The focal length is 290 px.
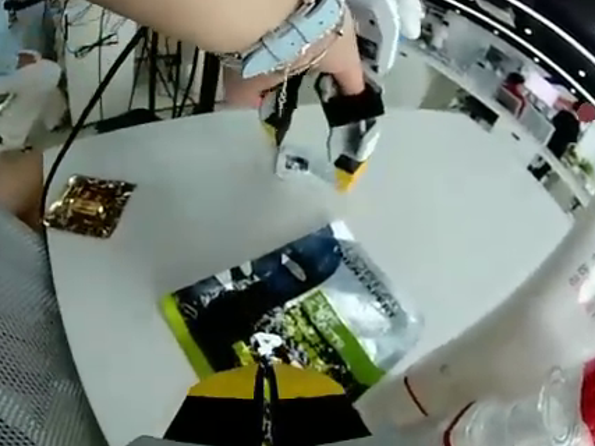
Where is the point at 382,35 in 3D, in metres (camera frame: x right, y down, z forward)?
(0.054, -0.113, 0.147)

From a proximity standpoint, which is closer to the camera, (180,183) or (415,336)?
(415,336)

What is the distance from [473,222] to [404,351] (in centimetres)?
25.0

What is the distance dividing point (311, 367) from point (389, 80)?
271.5 centimetres

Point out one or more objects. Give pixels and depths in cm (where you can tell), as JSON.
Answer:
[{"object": "gold sachet", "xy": [89, 204], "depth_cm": 18.9}, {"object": "white pouch", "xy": [572, 298]}]

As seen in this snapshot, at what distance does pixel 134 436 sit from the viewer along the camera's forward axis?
0.103m

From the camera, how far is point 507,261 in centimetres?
32.2

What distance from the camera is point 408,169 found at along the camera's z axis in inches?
15.05

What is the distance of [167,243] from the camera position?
191 mm

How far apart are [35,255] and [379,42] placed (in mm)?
268

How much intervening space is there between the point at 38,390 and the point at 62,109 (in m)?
1.795

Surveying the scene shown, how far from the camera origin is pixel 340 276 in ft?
0.696

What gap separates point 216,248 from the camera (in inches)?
7.94

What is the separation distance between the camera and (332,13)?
3.91 inches

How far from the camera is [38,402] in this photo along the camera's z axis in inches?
3.45

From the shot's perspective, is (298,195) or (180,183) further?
(298,195)

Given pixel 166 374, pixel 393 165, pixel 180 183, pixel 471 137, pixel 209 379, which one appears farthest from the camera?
pixel 471 137

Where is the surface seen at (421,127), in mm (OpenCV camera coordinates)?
(256, -196, 545)
